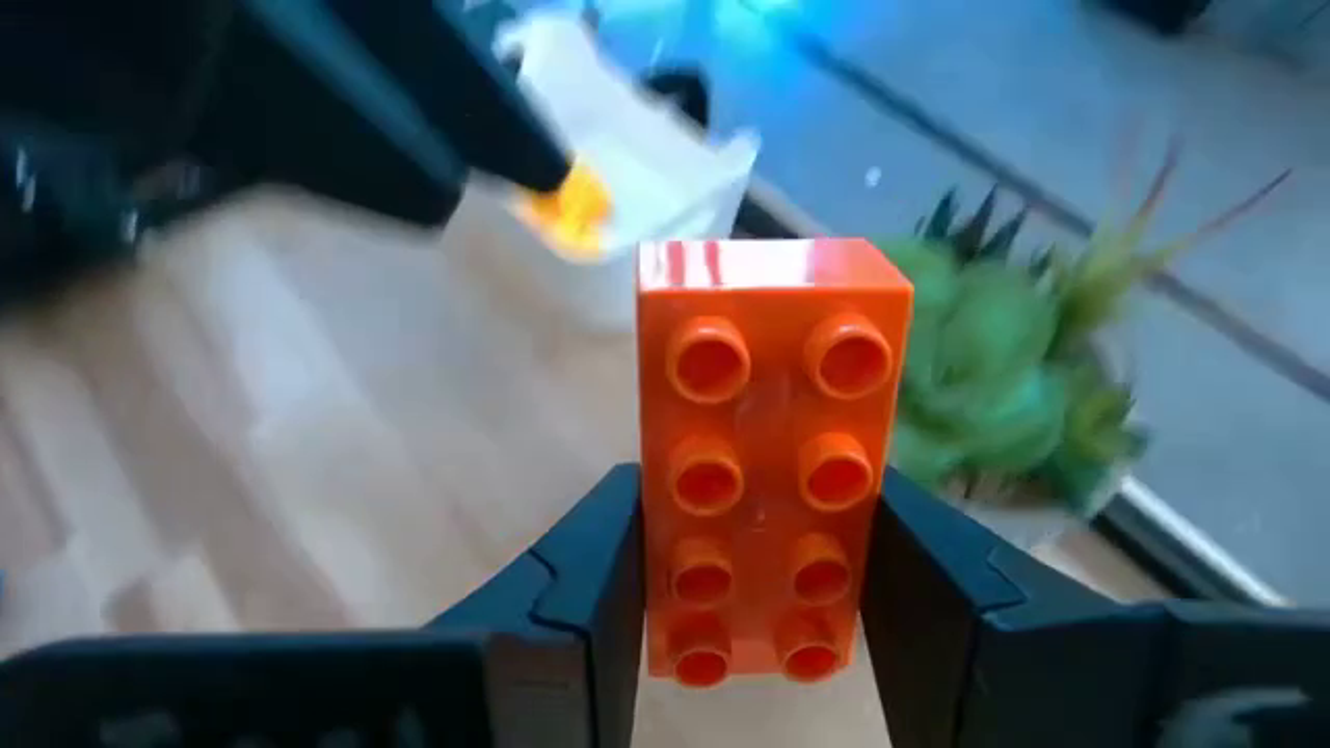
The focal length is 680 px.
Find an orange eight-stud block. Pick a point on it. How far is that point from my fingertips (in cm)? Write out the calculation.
Where the fingertips would meet: pixel (742, 490), depth ≈ 10.9 cm
Orange eight-stud block: pixel (774, 318), depth ≈ 7.9 cm
Ahead = object depth − fingertip depth = 7.9 − 10.9 = -3.0 cm
Right of the fingertips ≈ 0.1 cm
Down from the fingertips ≈ -2.5 cm
Straight-line distance = √(ahead² + right² + down²) = √((-3.0)² + 0.1² + (-2.5)²) = 3.9 cm
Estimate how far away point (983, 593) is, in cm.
6.4
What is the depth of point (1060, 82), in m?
2.083
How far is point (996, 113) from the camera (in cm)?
198.4
